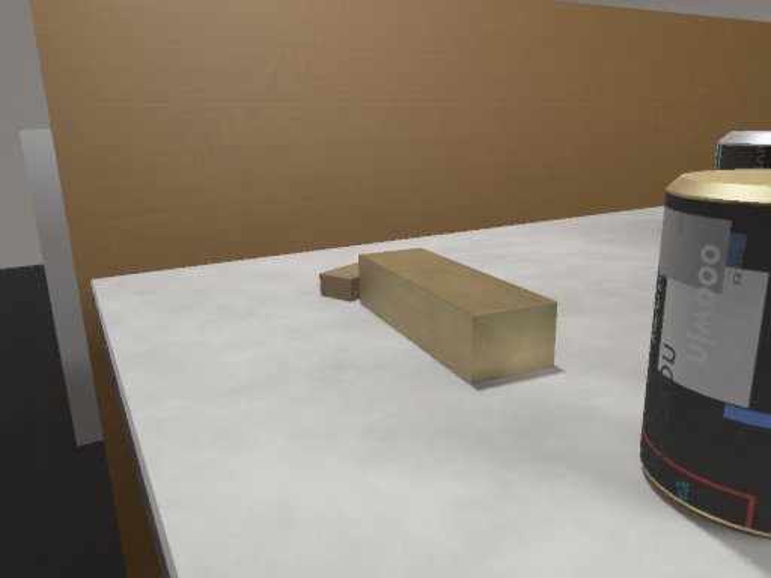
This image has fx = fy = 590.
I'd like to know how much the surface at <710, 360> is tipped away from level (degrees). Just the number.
90
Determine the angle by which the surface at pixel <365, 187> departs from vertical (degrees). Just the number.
0
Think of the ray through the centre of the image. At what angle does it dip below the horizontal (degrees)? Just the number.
16
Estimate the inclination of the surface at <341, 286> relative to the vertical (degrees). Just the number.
1
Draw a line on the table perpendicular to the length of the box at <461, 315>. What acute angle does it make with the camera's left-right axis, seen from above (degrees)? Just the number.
23
